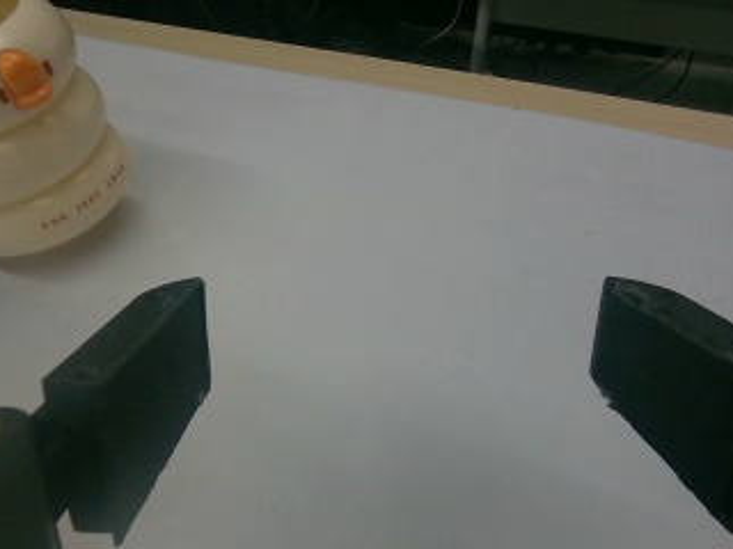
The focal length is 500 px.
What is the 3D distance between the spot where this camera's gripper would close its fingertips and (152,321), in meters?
0.053

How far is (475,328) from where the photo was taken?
0.233m

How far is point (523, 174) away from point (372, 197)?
97 mm

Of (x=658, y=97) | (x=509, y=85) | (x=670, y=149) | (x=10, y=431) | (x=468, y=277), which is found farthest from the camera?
(x=658, y=97)

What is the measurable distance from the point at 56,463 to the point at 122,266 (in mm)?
224

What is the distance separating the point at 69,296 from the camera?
0.812ft

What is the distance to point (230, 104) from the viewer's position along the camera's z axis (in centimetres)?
38.2

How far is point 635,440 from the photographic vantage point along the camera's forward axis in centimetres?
19.6

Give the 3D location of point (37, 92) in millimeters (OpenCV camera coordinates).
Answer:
(-132, -73, 194)

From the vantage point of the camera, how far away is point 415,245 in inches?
10.67

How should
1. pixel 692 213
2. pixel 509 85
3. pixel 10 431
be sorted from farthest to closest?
pixel 509 85 → pixel 692 213 → pixel 10 431

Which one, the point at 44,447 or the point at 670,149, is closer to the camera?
the point at 44,447

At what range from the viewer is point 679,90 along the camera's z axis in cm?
162.9

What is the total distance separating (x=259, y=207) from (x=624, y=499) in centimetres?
22.9

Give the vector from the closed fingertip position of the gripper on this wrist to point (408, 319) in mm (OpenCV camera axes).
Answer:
(14, 15, 124)

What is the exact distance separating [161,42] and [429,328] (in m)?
0.468

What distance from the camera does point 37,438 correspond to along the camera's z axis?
0.060 meters

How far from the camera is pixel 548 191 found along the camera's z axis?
0.994 feet

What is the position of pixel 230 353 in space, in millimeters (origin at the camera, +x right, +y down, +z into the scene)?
(-62, 36, 225)

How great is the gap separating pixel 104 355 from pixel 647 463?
0.647 feet

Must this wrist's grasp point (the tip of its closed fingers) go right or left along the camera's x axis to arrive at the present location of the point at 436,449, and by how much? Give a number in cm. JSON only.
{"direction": "right", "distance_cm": 2.1}

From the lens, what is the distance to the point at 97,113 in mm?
224

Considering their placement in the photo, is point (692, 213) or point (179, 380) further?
point (692, 213)

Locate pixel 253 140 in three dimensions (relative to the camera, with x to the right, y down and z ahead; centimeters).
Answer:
(-7.9, -9.4, 34.5)

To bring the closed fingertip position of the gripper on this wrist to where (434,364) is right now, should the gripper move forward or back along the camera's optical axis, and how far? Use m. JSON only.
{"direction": "forward", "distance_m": 0.107}

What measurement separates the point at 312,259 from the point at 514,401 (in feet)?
0.401

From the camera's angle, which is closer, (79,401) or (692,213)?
(79,401)
